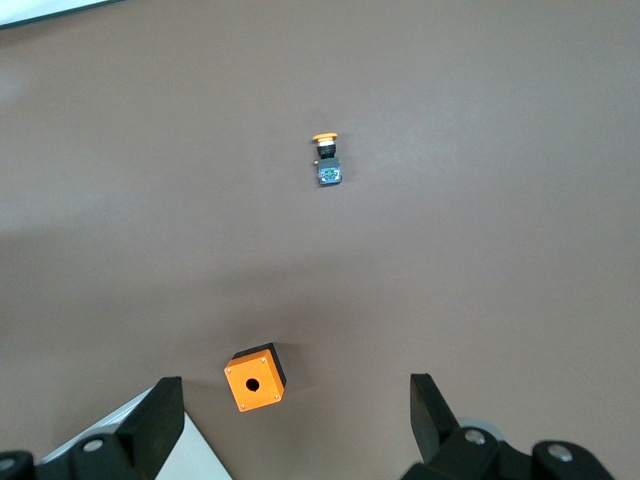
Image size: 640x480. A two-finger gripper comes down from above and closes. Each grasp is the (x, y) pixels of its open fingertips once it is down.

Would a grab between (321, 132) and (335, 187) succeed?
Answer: Yes

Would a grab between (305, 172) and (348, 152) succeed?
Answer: Yes

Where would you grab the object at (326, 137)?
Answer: [[312, 162], [345, 157]]

